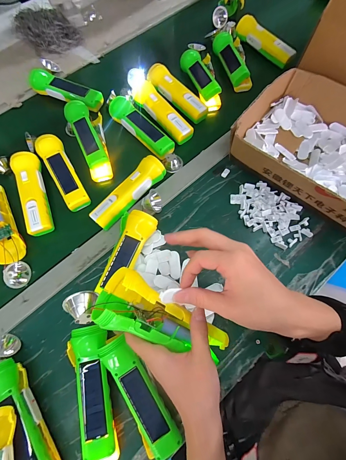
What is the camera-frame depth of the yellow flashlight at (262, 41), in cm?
60.2
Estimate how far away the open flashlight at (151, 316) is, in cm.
28.0
